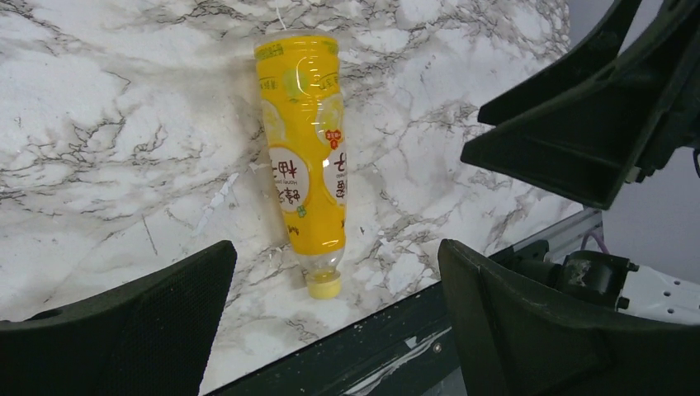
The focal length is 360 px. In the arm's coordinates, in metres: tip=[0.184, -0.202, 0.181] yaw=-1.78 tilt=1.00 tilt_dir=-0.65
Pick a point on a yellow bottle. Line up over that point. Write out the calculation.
Yellow bottle: at (295, 53)
Going straight down, the gripper lands at: (224, 223)
Offset right in the picture ≈ 0.031 m
Offset up in the picture ≈ 0.124 m
Picture right, in the arm's axes = (cos(yaw), sin(yaw)) = (cos(-1.78), sin(-1.78)) = (-0.208, -0.978)
Picture up, in the arm's axes = (-sin(yaw), cos(yaw)) = (0.978, -0.208)
Move = offset right × picture right + offset up × picture up = 0.031 × (-0.208, -0.978) + 0.124 × (0.978, -0.208) = (0.115, -0.056) m
Goal = tip + move = (0.184, -0.202) + (0.115, -0.056) = (0.299, -0.258) m
Distance to move = √(0.115² + (-0.056)²) = 0.128 m
Lined up before the move (within 0.02 m)? 0.128 ≥ 0.02, so no
